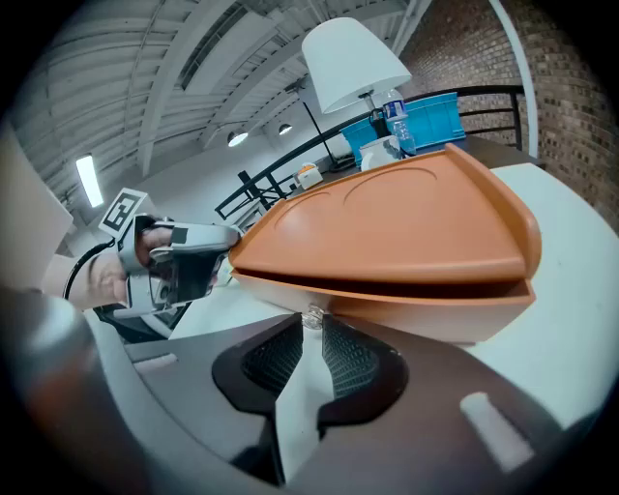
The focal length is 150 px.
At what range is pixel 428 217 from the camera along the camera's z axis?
7.5 cm

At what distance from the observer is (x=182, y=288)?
6.03 inches

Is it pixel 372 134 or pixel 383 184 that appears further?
pixel 372 134

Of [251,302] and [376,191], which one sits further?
[251,302]

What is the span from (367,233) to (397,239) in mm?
32

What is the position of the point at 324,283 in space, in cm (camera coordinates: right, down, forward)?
(1.1, 3.0, 11.0)

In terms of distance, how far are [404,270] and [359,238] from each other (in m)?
0.048

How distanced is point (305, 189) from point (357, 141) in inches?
10.57

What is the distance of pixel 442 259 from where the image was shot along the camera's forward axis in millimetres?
55

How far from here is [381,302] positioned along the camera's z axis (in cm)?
7.6

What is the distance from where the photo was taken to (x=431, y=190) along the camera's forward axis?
0.088 m

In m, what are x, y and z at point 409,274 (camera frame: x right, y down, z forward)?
(0.048, 0.014, 0.062)

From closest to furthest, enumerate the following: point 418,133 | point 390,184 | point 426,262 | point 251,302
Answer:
point 426,262 → point 390,184 → point 251,302 → point 418,133

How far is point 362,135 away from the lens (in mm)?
394

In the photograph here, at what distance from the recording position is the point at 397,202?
11.4 cm

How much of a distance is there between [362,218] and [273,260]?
87 millimetres

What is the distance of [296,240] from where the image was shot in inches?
5.40

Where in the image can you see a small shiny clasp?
(310, 316)
